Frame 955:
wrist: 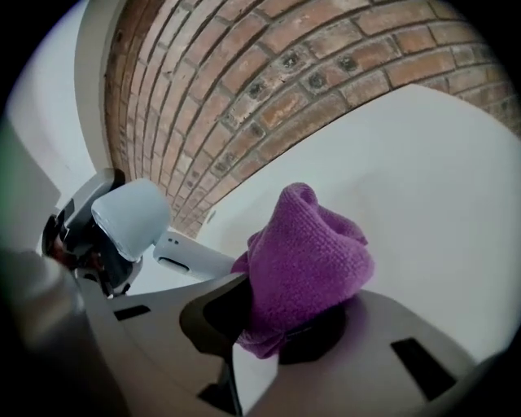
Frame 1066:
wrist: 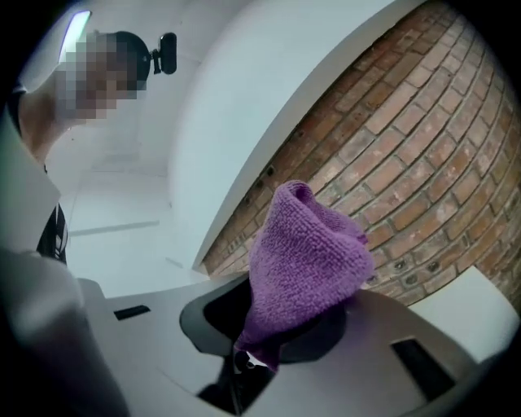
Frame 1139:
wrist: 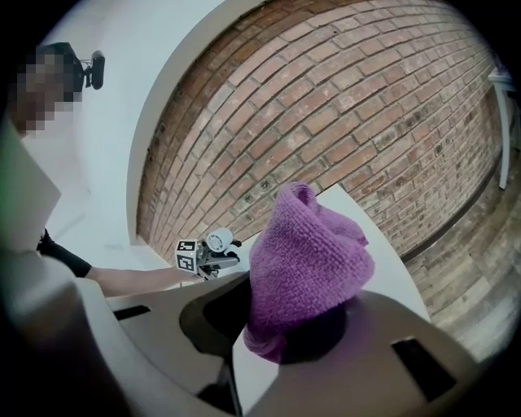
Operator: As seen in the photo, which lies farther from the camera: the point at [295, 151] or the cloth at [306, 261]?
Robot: the point at [295, 151]
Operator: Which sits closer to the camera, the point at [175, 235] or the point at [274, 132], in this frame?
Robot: the point at [274, 132]
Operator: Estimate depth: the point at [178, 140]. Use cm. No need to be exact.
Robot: approx. 42 centimetres
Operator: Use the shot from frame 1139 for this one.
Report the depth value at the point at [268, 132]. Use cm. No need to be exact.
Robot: approx. 36 centimetres
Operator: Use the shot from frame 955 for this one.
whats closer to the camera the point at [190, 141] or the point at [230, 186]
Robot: the point at [190, 141]
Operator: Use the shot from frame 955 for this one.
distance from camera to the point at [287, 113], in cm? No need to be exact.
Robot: approx. 23 centimetres
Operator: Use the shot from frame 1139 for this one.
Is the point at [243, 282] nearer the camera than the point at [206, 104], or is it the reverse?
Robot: the point at [243, 282]
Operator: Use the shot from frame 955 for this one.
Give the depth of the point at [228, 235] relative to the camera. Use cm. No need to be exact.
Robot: approx. 32 centimetres
